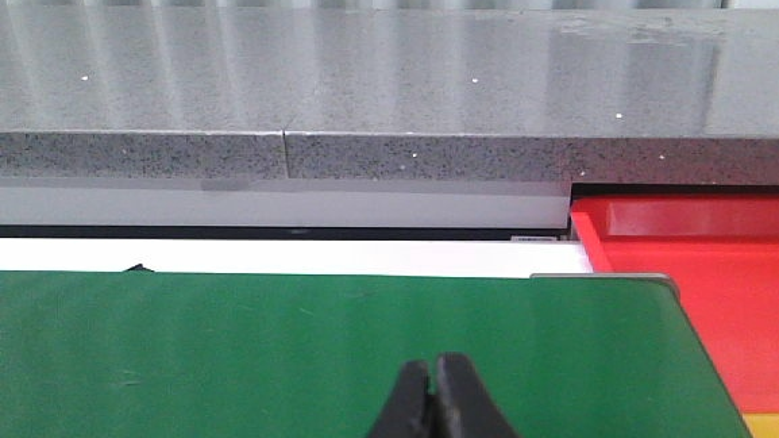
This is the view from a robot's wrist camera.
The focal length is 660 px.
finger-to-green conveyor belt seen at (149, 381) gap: 21.5 centimetres
